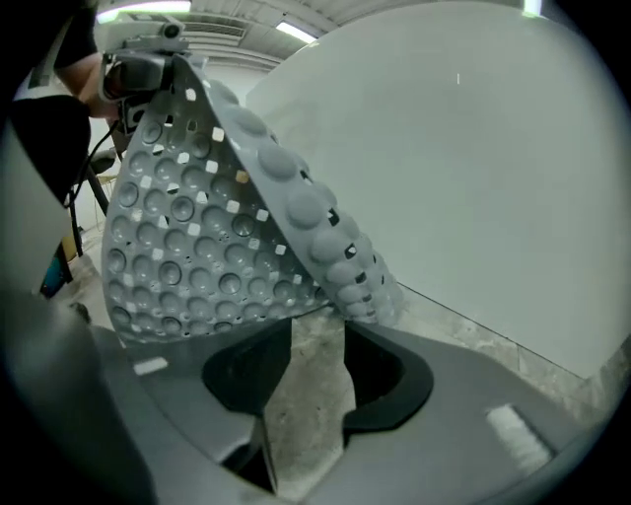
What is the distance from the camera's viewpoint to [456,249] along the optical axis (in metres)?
0.317
